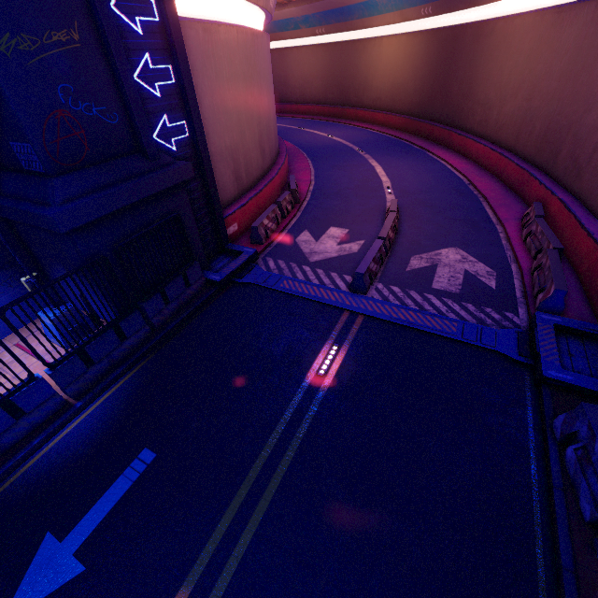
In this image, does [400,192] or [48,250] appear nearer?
[48,250]

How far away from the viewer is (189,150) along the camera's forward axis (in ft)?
33.6

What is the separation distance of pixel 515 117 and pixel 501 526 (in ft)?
69.2

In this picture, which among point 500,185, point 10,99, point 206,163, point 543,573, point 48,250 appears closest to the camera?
point 543,573

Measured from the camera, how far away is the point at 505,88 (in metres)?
18.3

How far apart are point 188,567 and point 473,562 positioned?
15.4 feet

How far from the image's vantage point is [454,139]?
76.5 feet

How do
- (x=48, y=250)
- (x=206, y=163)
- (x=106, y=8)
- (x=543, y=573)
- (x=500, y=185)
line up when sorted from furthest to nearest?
(x=500, y=185) → (x=206, y=163) → (x=48, y=250) → (x=106, y=8) → (x=543, y=573)

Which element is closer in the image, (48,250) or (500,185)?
(48,250)

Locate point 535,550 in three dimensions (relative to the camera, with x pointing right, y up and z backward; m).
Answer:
(3.90, -4.15, -4.92)

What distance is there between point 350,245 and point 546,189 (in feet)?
30.2

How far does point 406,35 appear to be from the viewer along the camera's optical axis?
27406 mm

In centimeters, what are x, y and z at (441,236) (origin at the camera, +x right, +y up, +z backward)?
(632, 276, -1327)

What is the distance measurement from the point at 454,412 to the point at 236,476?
499 cm

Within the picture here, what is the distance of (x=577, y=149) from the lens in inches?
490

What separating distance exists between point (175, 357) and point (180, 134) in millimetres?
7191

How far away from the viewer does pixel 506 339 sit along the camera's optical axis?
8.33 meters

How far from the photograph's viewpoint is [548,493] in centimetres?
553

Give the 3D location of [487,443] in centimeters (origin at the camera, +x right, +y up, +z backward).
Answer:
(396, -304, -629)

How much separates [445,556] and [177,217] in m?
10.3

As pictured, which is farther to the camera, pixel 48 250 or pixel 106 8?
pixel 48 250

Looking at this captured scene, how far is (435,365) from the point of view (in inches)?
311

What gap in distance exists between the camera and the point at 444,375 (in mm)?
7660
